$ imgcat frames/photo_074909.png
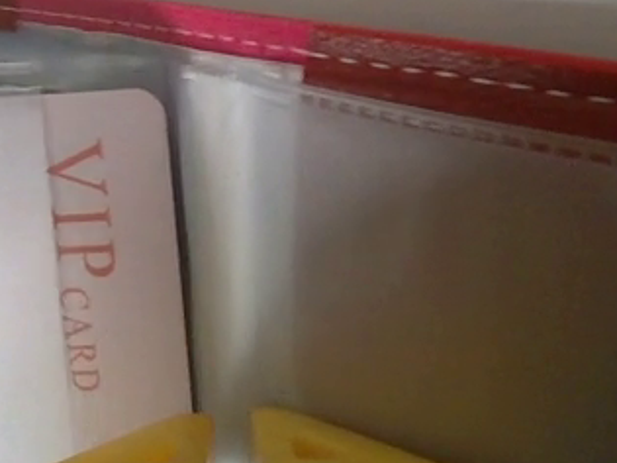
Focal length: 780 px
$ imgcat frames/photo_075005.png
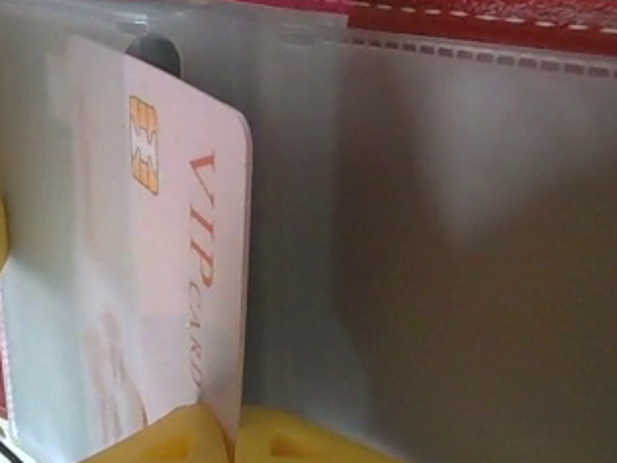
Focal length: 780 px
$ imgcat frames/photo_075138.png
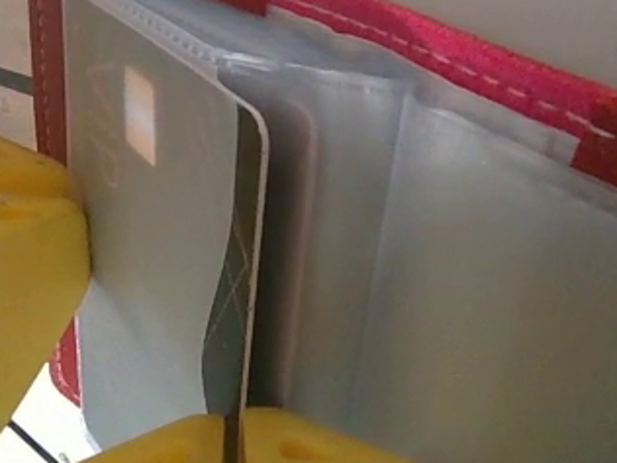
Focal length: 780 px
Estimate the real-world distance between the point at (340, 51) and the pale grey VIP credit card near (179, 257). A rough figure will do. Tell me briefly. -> Around 36mm, point to point.
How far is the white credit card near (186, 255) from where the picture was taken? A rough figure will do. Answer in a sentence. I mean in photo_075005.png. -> The white credit card near (186, 255) sits about 92mm away.
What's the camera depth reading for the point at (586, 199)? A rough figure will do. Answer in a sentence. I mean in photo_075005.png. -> That's 78mm.
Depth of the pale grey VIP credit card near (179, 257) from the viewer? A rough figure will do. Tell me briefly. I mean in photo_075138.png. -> Estimated at 105mm.
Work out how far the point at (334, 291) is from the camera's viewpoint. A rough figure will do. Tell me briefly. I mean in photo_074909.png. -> Approximately 83mm.
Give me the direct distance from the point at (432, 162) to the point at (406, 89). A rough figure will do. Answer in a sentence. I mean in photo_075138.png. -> It comes to 8mm.
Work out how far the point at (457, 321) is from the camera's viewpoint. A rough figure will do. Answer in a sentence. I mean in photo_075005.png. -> It's about 91mm away.
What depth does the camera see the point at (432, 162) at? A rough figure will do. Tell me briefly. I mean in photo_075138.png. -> 85mm or so.
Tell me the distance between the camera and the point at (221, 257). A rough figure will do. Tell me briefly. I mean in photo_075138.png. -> 96mm or so.
